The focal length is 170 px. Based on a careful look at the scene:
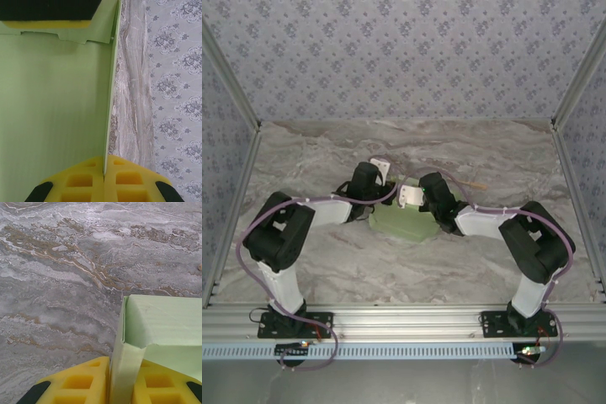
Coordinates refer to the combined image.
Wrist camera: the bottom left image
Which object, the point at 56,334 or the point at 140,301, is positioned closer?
the point at 140,301

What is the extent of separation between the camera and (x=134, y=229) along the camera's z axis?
0.230 meters

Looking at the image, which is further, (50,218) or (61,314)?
(50,218)

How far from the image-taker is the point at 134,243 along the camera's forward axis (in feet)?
0.714

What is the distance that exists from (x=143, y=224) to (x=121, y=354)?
0.759 ft

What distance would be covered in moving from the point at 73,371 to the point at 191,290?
0.187 metres

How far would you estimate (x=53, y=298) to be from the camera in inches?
6.46

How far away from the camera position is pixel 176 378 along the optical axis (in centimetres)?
6.3

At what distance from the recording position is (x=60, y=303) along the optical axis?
163 mm

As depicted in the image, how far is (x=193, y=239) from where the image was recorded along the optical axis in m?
0.248

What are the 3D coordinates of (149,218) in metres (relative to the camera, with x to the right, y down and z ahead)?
(0.075, -0.130, 0.247)

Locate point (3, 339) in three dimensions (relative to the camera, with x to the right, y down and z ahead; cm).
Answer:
(-8.0, 3.0, 14.1)

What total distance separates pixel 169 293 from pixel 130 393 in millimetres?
153

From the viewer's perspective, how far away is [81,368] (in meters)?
0.074

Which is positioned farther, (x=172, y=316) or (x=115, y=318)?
(x=115, y=318)

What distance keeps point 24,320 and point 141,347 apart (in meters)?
0.122

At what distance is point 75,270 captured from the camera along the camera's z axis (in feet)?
0.598
